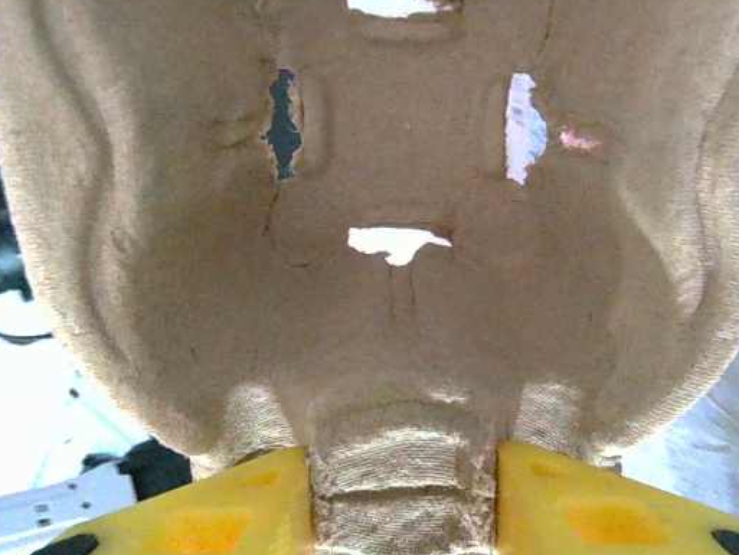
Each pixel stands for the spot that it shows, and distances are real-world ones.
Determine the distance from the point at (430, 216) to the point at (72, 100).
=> I get 6.1 centimetres.
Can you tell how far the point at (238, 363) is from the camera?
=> Depth: 9.5 centimetres.
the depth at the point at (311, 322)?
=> I'd say 10.0 centimetres.
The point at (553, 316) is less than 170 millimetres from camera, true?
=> Yes
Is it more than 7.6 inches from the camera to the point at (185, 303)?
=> No
